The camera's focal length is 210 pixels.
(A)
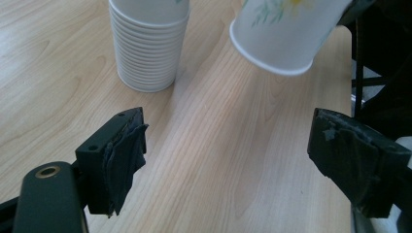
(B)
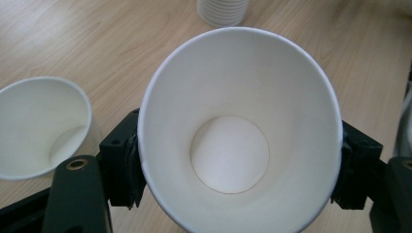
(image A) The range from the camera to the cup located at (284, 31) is 5.0 inches.
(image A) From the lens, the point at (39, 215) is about 1.9 inches away.
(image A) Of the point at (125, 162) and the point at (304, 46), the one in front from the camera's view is the point at (125, 162).
